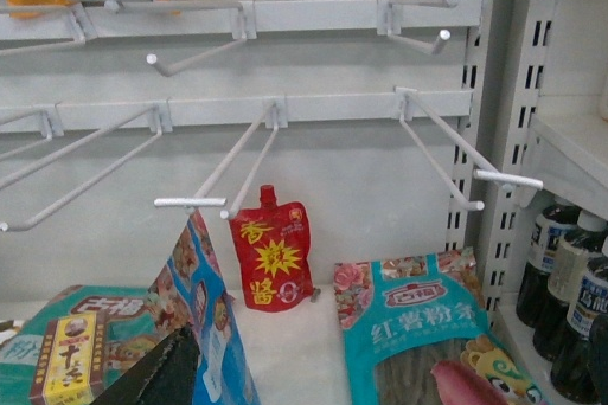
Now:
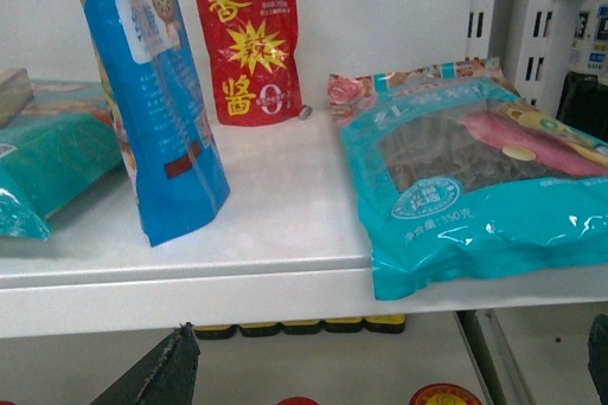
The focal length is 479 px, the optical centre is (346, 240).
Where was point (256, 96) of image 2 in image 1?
[277, 291]
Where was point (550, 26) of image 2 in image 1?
[514, 223]
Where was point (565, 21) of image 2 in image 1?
[525, 222]
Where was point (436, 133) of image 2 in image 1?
[415, 378]
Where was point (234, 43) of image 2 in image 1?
[259, 256]
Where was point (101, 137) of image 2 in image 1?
hidden
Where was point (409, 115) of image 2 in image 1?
[397, 343]
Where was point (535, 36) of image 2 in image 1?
[502, 228]
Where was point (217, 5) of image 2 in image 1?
[247, 232]
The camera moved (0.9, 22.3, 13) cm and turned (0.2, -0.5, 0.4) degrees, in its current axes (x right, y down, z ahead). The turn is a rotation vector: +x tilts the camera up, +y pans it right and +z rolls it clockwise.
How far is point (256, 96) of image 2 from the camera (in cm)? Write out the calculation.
Same point in image 1: (277, 291)
Lens distortion: small
With the camera's turn undone = (277, 291) rotated by (-0.2, 0.5, -0.4) degrees = (282, 293)
Disparity in y = 293 - 96 = 197 px
Pixels from centre = 293 - 240 = 53 px
Depth = (focal length * move down - pixels from centre * move ahead) / disparity = (479 * 22.3 - 53 * 13) / 197 = (10681.7 - 689) / 197 = 9992.7 / 197 = 50.7 cm
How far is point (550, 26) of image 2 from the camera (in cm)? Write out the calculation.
Same point in image 1: (514, 223)
Lens distortion: small
With the camera's turn undone = (514, 223) rotated by (-0.2, 0.5, -0.4) degrees = (519, 223)
Disparity in y = 223 - 26 = 197 px
Pixels from centre = 223 - 240 = -17 px
Depth = (focal length * move down - pixels from centre * move ahead) / disparity = (479 * 22.3 - (-17) * 13) / 197 = (10681.7 - (-221)) / 197 = 10902.7 / 197 = 55.3 cm
